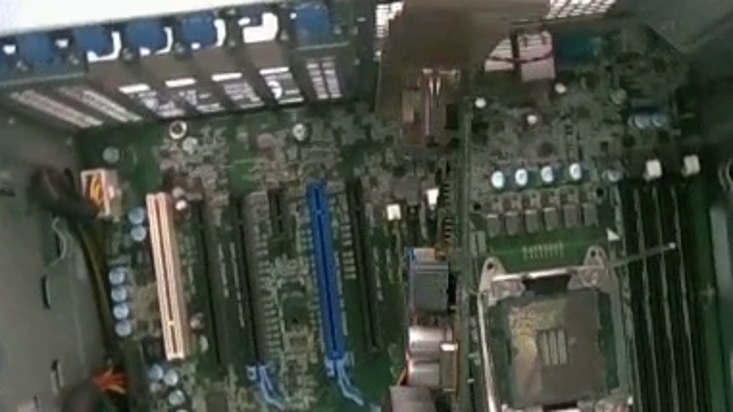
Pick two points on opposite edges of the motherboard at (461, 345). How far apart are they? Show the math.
Physical size ≈ 31.3 cm
Opposite edges: (133, 411), (714, 296)
Size in pixels = √((714 − 133)² + (411 − 296)²) = 592 px
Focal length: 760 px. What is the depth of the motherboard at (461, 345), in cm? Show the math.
Distance from the camera = focal length × physical size / size in pixels = 760 × 31.3 / 592 = 40.2 cm
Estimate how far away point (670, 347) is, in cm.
40.6
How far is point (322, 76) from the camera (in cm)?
33.9
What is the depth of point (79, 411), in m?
0.340
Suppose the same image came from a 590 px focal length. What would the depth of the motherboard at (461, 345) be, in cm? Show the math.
Distance from the camera = focal length × physical size / size in pixels = 590 × 31.3 / 592 = 31.2 cm
